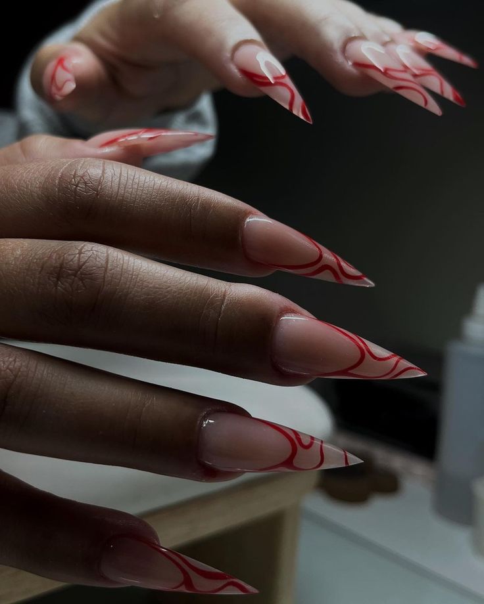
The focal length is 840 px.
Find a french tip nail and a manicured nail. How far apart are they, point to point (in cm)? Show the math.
French tip nail: at (164, 569), depth ≈ 16.2 cm
Manicured nail: at (264, 447), depth ≈ 15.7 cm
Offset across the image ≈ 3.1 cm
Depth offset = 16.2 - 15.7 = 0.5 cm
Total distance = sqrt(offset across the image^2 + depth offset^2) = sqrt(3.1^2 + 0.5^2) = 3.1 cm
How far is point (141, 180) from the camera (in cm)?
16.1
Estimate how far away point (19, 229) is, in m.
0.167
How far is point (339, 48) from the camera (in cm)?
20.2
